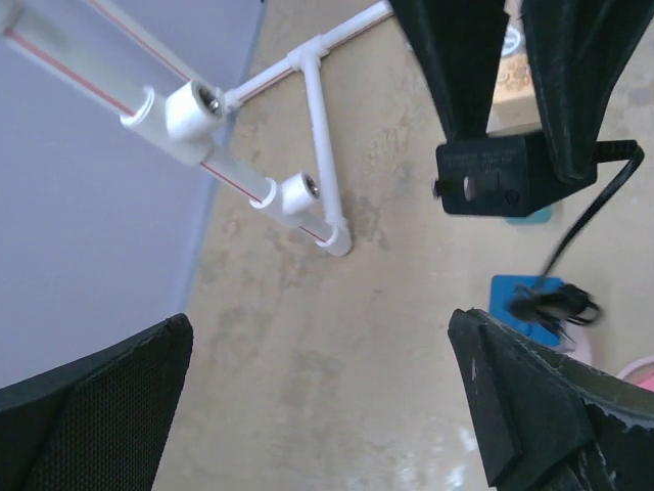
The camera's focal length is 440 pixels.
How far ahead of the fingertips is the blue cube socket near <504, 281>, measured along the gripper's pointing direction? Use a full sentence.
Moving straight along its axis, the tool tip reaches the level of the blue cube socket near <504, 281> after 6.1 inches.
What direction, left or right, puts the gripper in line with the blue cube socket near <504, 281>? Use a full sentence.
The side of the gripper that the blue cube socket near <504, 281> is on is the right.
